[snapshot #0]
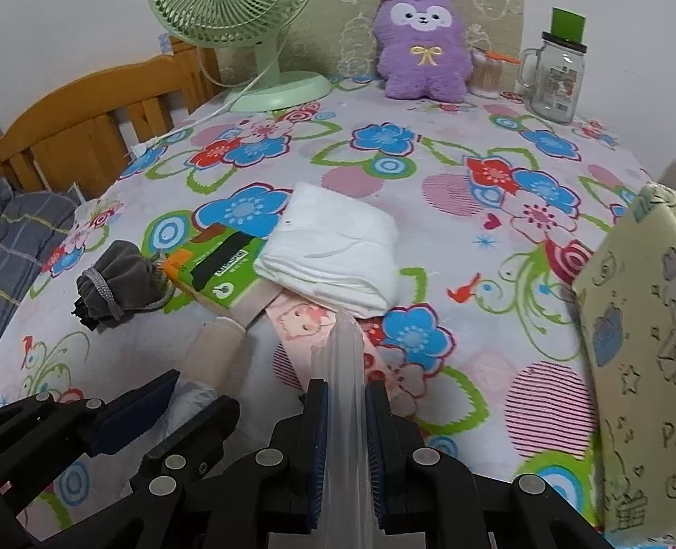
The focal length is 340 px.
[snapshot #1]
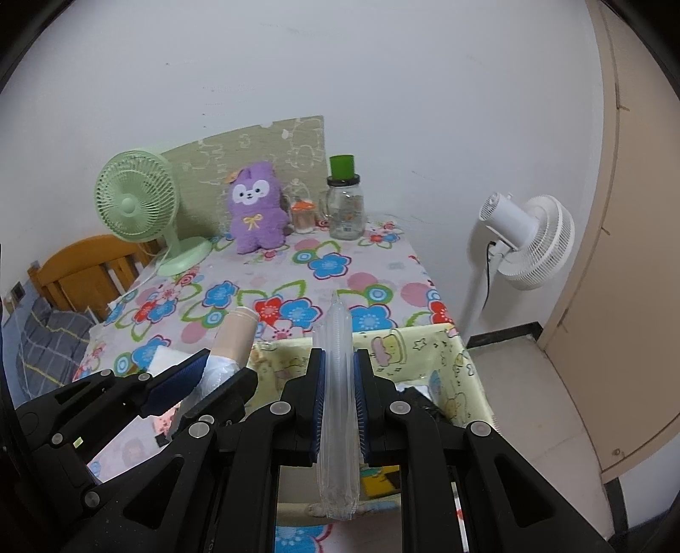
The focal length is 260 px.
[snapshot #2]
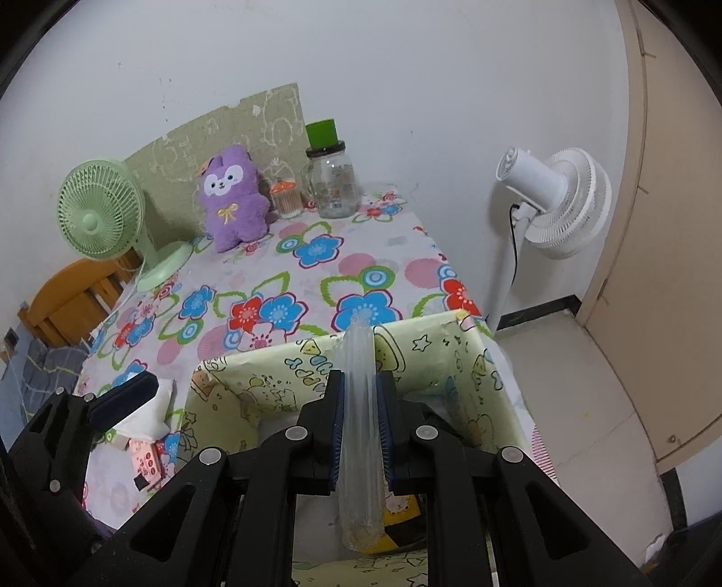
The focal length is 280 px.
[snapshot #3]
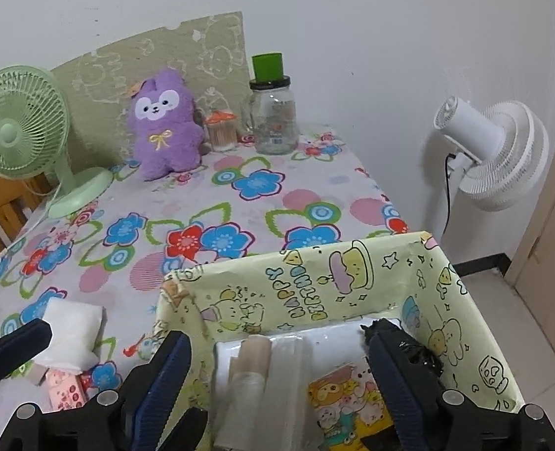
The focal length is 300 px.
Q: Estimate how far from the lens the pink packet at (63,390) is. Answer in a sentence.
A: It's about 21.0 cm away.
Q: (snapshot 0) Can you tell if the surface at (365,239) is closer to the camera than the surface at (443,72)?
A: yes
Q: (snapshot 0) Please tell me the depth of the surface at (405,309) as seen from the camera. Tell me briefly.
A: 19.3 cm or so.
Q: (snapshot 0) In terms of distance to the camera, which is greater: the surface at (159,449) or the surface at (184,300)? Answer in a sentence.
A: The surface at (184,300) is more distant.
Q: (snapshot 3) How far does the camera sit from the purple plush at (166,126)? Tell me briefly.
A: Roughly 51.2 cm from the viewpoint.
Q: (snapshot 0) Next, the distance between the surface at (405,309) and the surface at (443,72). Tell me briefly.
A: Somewhere around 39.1 cm.
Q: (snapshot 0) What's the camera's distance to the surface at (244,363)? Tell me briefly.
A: Somewhere near 17.5 cm.
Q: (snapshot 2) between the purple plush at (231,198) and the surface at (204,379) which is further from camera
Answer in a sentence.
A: It's the purple plush at (231,198).
